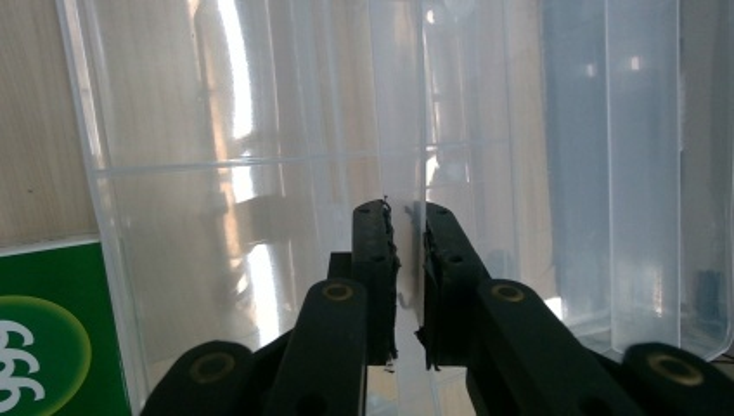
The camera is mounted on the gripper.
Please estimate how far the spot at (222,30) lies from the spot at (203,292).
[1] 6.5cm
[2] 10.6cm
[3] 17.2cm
3

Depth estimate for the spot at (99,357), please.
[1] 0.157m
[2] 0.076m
1

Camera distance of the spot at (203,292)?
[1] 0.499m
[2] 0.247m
2

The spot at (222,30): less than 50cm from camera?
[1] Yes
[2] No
1

